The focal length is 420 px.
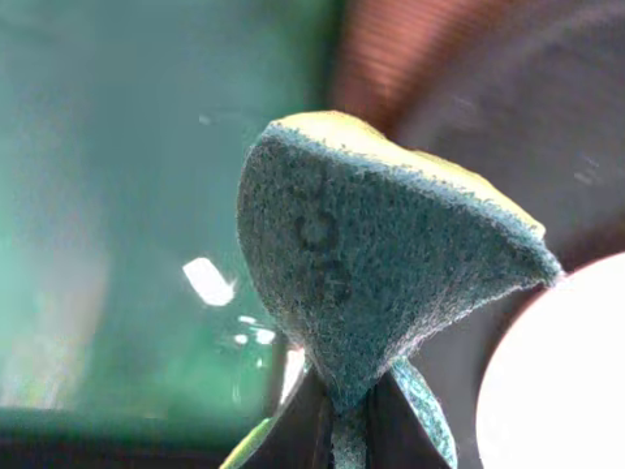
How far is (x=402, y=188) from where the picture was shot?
7.4 cm

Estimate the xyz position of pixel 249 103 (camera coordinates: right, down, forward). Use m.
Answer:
(-0.027, -0.058, 0.189)

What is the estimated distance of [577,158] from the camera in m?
0.200

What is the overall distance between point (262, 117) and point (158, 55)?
0.161 feet

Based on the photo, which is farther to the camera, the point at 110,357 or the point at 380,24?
the point at 110,357

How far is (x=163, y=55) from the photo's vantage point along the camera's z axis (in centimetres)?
18.3

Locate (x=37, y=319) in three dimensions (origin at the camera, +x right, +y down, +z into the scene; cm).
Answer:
(-13.0, 4.0, 21.0)

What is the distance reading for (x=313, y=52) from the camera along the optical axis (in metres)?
0.185

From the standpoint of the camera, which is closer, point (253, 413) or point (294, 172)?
point (294, 172)

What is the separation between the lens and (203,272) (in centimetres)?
20.8

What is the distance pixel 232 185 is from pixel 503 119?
0.431 feet

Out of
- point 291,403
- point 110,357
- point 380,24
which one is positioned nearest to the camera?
point 291,403

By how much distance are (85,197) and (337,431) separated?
0.165m

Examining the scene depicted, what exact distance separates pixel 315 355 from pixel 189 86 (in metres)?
0.146

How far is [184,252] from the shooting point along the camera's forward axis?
0.674 ft

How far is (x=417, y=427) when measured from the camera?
63 millimetres

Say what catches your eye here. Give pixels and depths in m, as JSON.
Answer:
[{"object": "green-and-yellow sponge", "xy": [371, 248], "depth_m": 0.076}]

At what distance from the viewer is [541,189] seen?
0.668 feet
